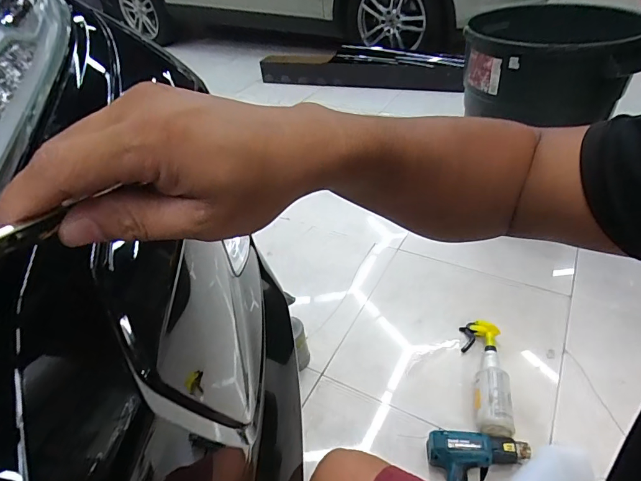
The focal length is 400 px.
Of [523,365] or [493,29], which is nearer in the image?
[523,365]

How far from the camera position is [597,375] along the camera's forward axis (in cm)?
109.9

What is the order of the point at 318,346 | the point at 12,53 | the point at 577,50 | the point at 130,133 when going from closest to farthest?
the point at 130,133 < the point at 12,53 < the point at 577,50 < the point at 318,346

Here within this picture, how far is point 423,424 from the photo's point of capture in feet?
3.34

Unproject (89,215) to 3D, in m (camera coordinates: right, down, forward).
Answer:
(-0.096, -0.010, 0.171)

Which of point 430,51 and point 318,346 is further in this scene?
point 430,51

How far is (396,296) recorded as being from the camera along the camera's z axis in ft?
4.30

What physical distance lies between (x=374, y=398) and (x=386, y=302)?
322mm

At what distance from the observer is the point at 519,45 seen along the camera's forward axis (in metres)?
1.07

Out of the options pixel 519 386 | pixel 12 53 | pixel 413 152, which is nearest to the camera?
pixel 413 152

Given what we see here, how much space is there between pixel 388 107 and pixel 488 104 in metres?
1.61

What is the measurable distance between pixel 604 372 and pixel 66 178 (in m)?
1.35

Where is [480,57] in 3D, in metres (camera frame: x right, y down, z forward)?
(0.474, -0.541, 1.178)

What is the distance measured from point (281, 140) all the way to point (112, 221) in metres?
0.08

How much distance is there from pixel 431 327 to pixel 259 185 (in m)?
1.23

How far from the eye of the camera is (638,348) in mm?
1103

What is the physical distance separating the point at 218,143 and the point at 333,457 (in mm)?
544

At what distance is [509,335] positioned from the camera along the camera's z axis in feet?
3.92

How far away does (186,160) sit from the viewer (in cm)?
16.3

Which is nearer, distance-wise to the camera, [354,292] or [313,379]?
[313,379]

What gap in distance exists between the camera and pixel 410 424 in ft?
3.35

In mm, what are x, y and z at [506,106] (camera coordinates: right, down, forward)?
(559, -402, 1192)

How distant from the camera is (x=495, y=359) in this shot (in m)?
1.07
